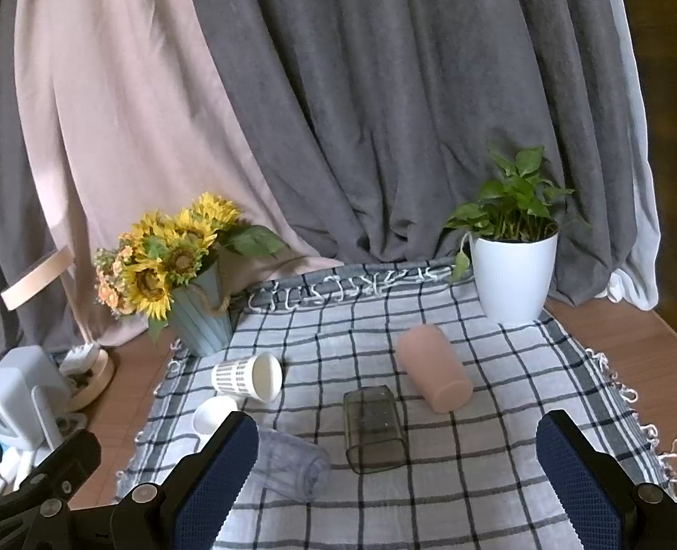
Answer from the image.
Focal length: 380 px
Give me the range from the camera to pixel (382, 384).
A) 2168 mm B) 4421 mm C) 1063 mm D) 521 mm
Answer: D
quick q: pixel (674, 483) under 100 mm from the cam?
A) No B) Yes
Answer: A
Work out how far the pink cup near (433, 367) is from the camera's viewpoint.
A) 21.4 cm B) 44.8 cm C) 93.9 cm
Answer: B
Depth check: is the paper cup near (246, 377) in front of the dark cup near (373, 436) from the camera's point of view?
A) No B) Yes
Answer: A
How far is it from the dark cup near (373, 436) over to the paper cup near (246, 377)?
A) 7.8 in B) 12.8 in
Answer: A
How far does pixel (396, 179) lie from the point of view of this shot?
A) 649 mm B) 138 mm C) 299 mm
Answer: A
